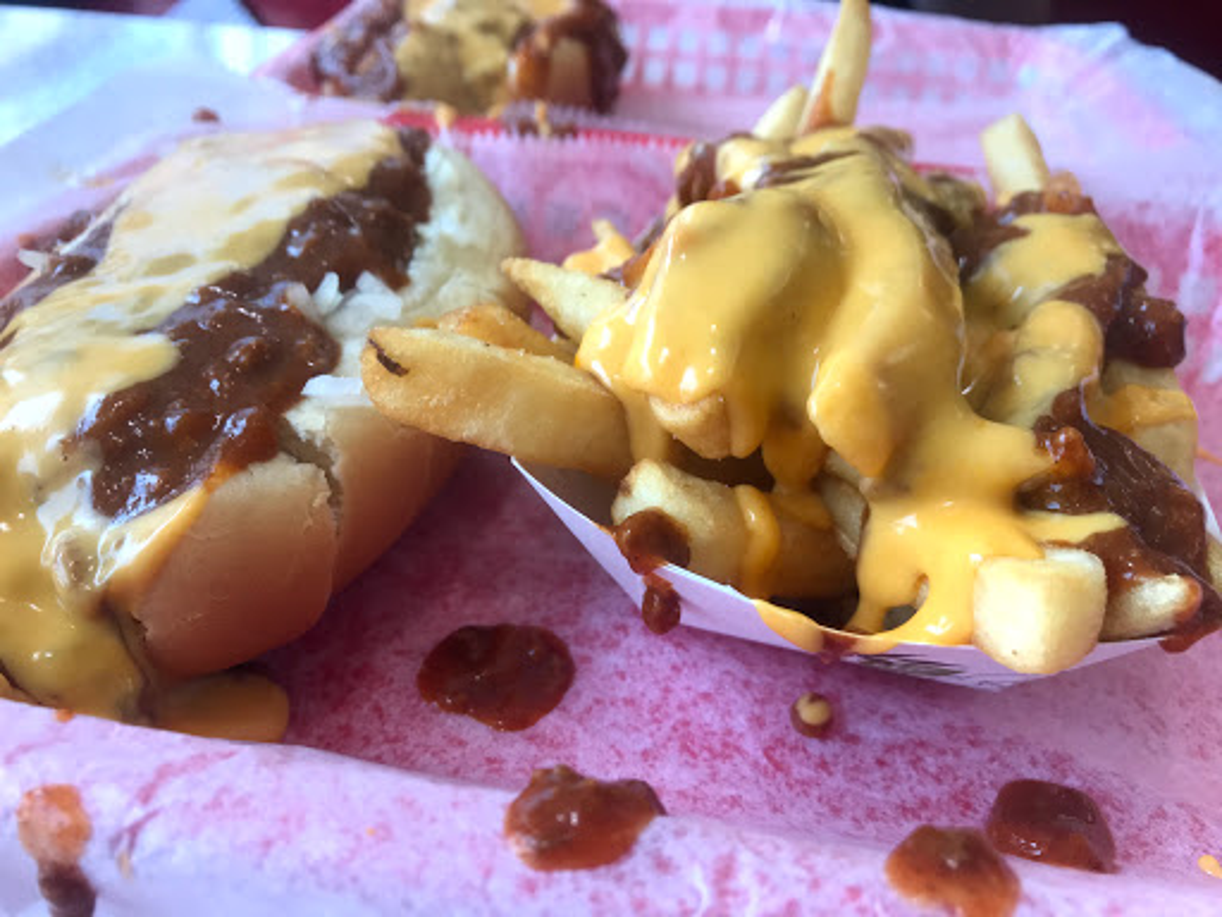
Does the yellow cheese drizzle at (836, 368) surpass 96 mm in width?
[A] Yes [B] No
[B]
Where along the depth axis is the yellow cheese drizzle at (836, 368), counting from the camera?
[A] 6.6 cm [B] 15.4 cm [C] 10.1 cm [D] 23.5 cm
[D]
